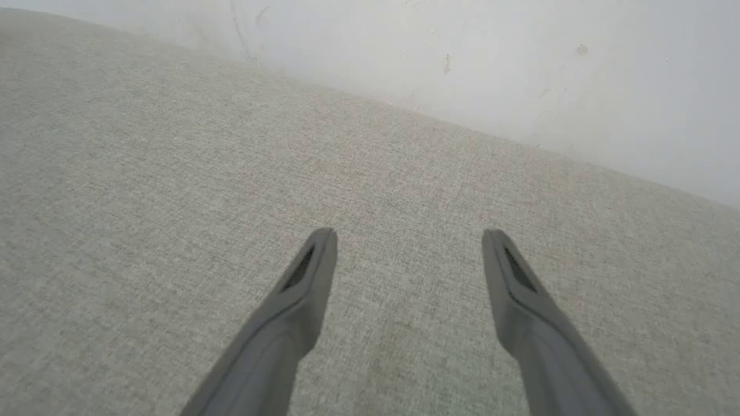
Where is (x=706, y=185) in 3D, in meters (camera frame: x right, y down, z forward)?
(0.345, -0.023, 0.357)

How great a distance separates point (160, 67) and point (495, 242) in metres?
0.307

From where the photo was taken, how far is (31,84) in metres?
0.259

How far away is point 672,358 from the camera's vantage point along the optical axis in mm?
139

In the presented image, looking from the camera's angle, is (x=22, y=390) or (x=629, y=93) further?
(x=629, y=93)

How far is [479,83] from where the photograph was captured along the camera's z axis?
1.295 ft

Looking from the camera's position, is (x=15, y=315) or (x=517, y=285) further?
(x=15, y=315)

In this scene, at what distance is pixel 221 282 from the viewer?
0.151m

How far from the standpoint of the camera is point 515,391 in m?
0.126

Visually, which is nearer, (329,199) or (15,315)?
(15,315)

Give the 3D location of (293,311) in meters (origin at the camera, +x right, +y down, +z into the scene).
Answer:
(-0.016, 0.022, 0.085)

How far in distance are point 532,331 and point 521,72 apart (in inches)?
14.06

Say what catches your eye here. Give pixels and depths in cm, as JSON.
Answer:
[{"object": "white wall", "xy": [537, 29], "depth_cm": 33.9}]

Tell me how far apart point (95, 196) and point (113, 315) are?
69 millimetres

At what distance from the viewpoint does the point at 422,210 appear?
193mm

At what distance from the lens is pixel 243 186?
19.4 cm

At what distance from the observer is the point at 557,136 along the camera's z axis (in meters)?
0.393

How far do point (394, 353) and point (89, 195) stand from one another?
151mm
